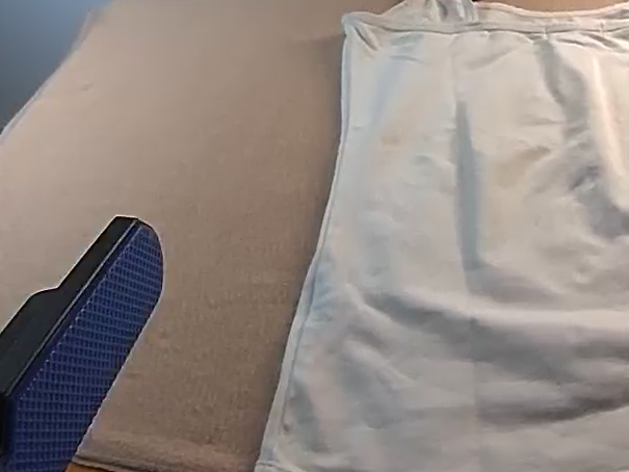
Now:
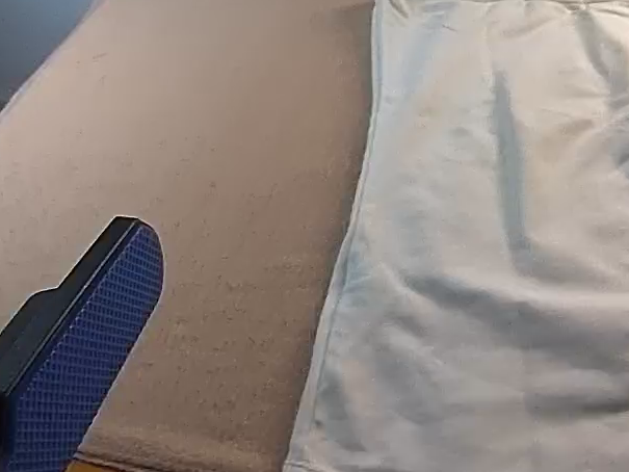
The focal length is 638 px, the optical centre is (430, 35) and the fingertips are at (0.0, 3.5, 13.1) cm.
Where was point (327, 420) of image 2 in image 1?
[294, 424]
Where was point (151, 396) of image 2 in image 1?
[138, 403]
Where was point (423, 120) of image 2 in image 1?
[388, 147]
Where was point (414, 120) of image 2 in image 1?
[379, 147]
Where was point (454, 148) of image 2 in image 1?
[416, 174]
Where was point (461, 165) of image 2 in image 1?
[421, 190]
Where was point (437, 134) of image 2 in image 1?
[400, 161]
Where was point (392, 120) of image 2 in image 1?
[358, 147]
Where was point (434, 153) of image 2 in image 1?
[396, 179]
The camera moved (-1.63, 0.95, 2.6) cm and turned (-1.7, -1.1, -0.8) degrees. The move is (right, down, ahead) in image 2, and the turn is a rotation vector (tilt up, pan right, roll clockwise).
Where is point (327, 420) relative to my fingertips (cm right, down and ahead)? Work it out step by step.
In image 1: (294, 424)
Lens distortion: too large to triangulate
Estimated depth ~ 22.6 cm
Right of the camera ~ -4.3 cm
Down from the camera ~ 15.9 cm
Offset = (right, down, depth) - fingertips = (-4.3, 15.9, 22.6) - (0.0, 3.5, 13.1) = (-4.3, 12.4, 9.5) cm
Would the fingertips close on that exact spot? no
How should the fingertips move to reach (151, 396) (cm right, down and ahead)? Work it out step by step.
In image 1: (138, 403)
Lens distortion: too large to triangulate
Estimated depth ~ 23.2 cm
Right of the camera ~ -12.5 cm
Down from the camera ~ 16.2 cm
Offset = (right, down, depth) - fingertips = (-12.5, 16.2, 23.2) - (0.0, 3.5, 13.1) = (-12.5, 12.7, 10.1) cm
Would the fingertips close on that exact spot? no
